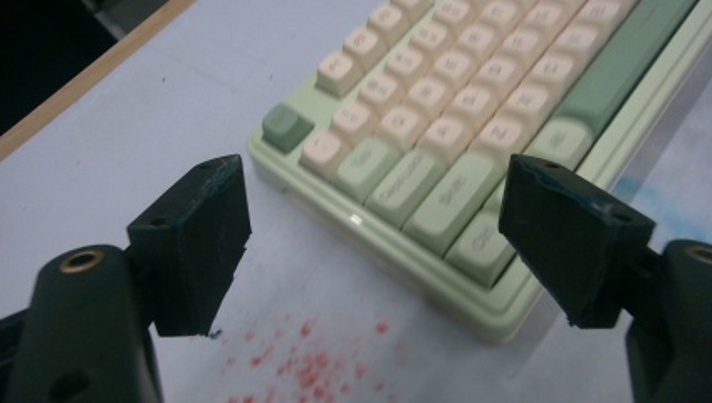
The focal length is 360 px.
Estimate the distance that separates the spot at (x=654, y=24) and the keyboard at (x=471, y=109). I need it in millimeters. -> 80 millimeters
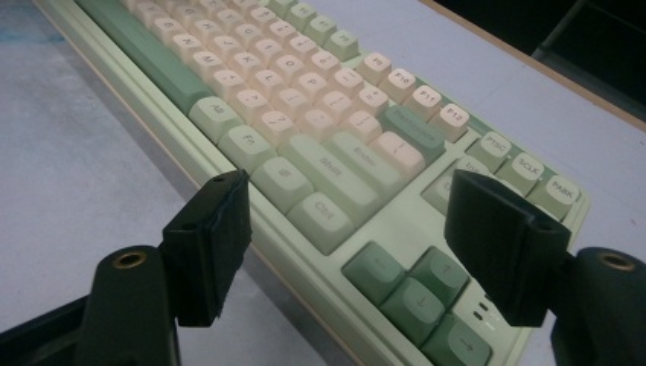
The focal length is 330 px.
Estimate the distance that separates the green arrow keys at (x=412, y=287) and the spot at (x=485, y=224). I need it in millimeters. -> 45 millimeters
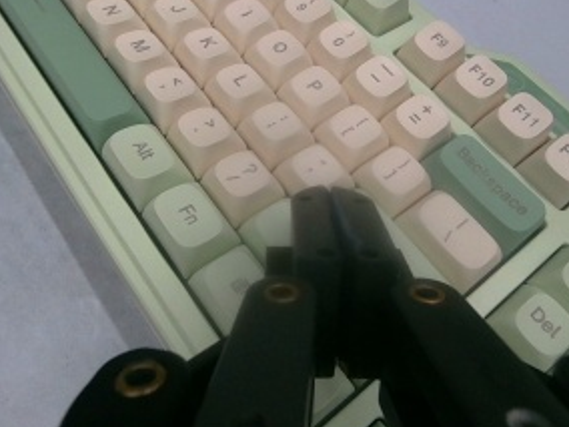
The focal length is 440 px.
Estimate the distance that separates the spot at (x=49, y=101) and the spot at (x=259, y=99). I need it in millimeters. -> 64 millimeters
